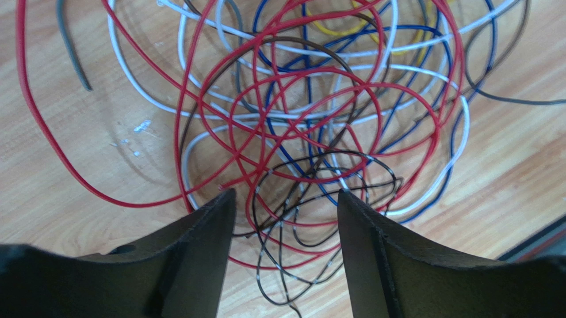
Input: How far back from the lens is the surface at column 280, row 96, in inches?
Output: It's roughly 5.6in from the lens.
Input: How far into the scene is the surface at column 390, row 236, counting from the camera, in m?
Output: About 0.087m from the camera.
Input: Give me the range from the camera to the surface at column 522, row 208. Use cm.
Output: It's roughly 21.0cm from the lens.
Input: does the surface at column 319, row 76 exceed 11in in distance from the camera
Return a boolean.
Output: false
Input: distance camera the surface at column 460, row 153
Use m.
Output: I'd estimate 0.179m.
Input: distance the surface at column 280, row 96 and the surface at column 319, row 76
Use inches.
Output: Around 0.9in.
